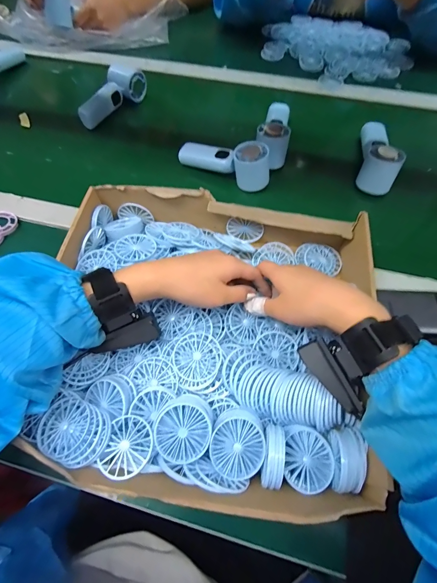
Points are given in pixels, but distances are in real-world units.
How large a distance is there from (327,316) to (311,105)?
72.0 centimetres

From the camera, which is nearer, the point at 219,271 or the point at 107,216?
the point at 219,271

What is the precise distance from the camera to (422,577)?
0.21m

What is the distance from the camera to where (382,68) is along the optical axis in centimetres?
63.9

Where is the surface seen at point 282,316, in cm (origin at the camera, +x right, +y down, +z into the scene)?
(6.5, 2.5, 30.0)

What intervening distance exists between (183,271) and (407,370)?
0.662 feet

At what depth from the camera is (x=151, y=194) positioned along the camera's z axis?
0.40 m

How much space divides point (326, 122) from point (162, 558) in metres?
0.92

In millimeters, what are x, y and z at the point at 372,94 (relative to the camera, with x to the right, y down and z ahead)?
(311, -400, 608)

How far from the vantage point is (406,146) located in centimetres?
69.4

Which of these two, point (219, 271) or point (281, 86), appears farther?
point (281, 86)

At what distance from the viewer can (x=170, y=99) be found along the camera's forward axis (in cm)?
66.5

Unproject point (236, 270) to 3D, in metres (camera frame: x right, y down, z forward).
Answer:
(0.020, -0.023, 0.328)

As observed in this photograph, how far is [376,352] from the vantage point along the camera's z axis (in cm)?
22.8

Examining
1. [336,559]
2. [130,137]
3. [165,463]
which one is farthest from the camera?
[130,137]

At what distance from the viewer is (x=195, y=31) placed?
780mm

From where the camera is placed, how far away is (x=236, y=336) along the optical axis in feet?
1.15

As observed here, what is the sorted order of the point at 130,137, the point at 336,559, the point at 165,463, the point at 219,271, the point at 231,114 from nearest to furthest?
the point at 165,463 → the point at 219,271 → the point at 336,559 → the point at 130,137 → the point at 231,114

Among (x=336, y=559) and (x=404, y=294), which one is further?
(x=336, y=559)

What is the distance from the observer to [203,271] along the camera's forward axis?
300mm

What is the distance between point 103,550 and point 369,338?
1.301 ft

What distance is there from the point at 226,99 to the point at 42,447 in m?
0.75

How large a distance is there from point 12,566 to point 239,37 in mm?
1099
